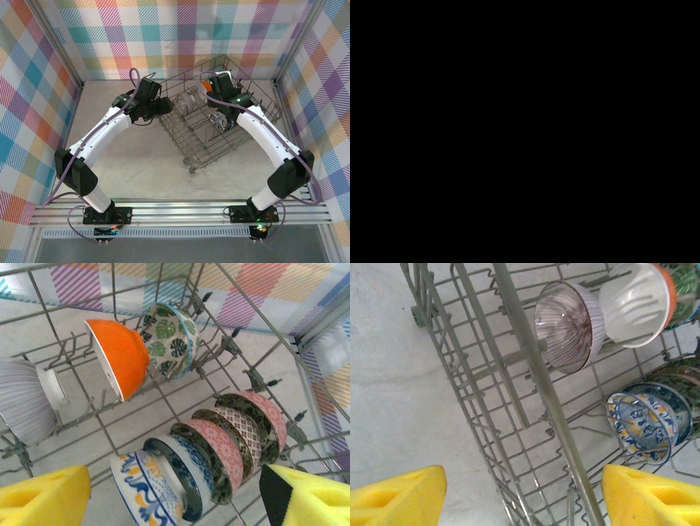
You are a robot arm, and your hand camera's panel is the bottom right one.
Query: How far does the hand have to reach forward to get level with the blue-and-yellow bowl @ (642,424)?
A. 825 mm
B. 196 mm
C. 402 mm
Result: B. 196 mm
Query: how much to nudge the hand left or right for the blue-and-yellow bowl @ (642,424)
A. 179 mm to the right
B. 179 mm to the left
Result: A. 179 mm to the right
